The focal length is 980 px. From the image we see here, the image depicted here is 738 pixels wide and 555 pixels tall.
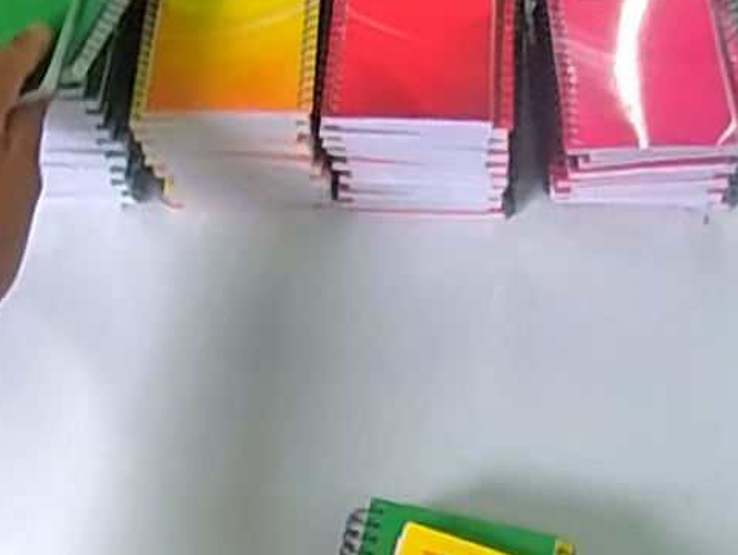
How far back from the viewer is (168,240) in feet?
1.757

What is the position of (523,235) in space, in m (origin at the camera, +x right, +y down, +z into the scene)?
(0.083, -0.022, 0.527)

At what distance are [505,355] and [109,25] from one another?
249 millimetres

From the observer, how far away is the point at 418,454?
48.3 centimetres

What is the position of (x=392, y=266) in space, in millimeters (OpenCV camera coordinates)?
(13, -6, 523)

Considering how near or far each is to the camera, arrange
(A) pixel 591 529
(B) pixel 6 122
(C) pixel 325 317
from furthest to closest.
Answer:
(C) pixel 325 317
(A) pixel 591 529
(B) pixel 6 122

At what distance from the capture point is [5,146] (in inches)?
15.74

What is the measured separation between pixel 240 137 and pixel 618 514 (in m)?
0.258

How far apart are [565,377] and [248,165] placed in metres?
0.195

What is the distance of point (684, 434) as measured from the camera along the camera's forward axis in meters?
0.480

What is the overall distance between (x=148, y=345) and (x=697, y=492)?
0.926 feet

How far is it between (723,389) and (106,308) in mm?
320

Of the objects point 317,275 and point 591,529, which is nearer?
point 591,529

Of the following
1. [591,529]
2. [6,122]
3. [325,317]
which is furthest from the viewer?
[325,317]

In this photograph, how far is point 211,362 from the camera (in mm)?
500

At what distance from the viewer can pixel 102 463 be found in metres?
0.483

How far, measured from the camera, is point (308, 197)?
0.536m

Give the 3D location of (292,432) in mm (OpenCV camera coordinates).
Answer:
(-37, 76, 483)

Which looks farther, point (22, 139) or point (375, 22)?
point (375, 22)

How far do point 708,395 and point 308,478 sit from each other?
203 mm

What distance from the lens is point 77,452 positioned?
48.6 centimetres

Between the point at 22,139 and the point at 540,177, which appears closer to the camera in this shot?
the point at 22,139

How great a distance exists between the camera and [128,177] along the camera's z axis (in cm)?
52.2
